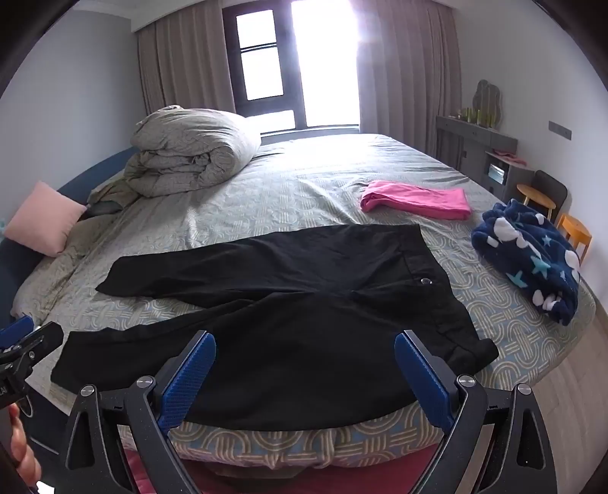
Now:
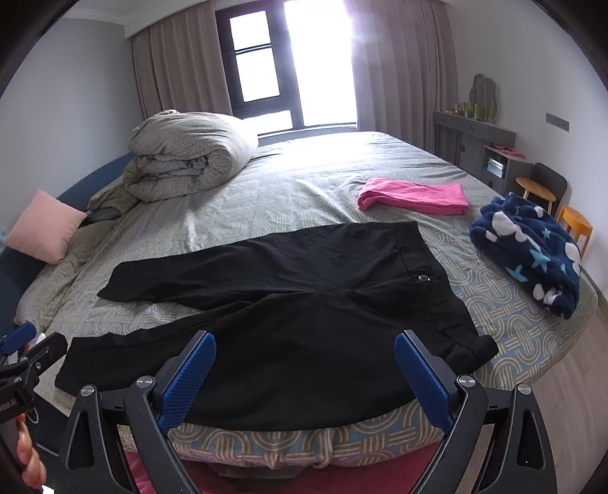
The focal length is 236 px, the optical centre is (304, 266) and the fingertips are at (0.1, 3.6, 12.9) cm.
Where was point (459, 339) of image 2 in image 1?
[461, 341]
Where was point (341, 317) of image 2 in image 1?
[345, 317]
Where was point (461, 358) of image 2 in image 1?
[462, 360]
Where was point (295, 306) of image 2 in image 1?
[297, 306]
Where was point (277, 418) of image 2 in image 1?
[278, 419]
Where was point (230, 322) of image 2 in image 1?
[231, 321]
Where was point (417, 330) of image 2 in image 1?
[418, 330]
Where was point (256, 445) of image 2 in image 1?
[257, 445]
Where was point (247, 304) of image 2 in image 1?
[249, 303]
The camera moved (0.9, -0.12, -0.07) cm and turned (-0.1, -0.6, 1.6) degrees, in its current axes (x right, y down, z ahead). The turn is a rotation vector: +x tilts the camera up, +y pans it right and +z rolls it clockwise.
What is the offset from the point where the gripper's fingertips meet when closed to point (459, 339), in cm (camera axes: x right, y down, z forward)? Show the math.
Same point in image 1: (461, 341)
Lens distortion: too large to triangulate
Depth ≈ 24.0 cm
Right of the camera ≈ 19.6 cm
Down from the camera ≈ 9.2 cm
From the fingertips = (right, down, depth) - fingertips = (19.6, 9.2, 24.0) - (0.1, 3.6, 12.9) = (19.5, 5.6, 11.1) cm
Between the fingers? no
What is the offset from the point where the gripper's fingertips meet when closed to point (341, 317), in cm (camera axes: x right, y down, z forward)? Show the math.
Same point in image 1: (345, 317)
Lens distortion: small
Without the rotation = (345, 317) rotated by (0.1, 0.6, -1.6) degrees = (349, 315)
Parallax in x = 349 - 341 = 8 px, too small to triangulate
Depth ≈ 31.1 cm
Right of the camera ≈ 4.9 cm
Down from the camera ≈ 6.9 cm
From the fingertips = (right, down, depth) - fingertips = (4.9, 6.9, 31.1) - (0.1, 3.6, 12.9) = (4.8, 3.3, 18.2) cm
Between the fingers? no
